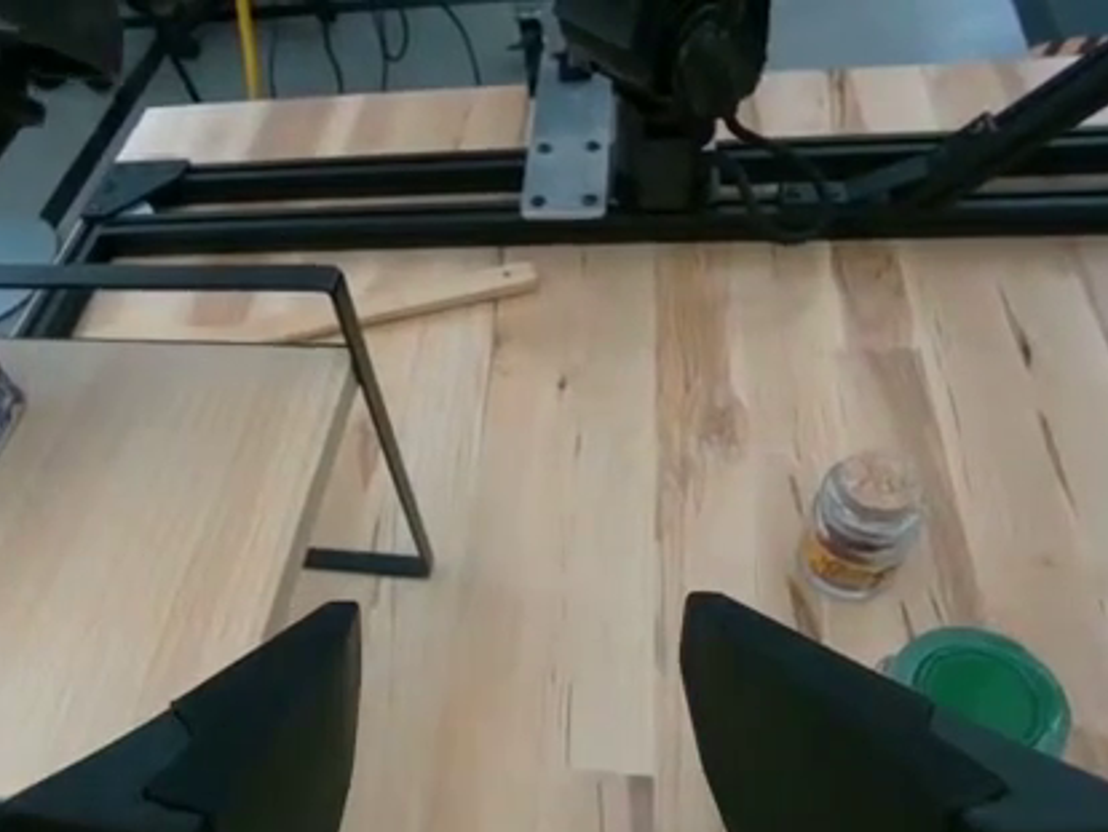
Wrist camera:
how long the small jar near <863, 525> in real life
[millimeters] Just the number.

66

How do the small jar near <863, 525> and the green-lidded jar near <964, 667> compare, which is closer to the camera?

green-lidded jar

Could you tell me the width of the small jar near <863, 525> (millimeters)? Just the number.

40

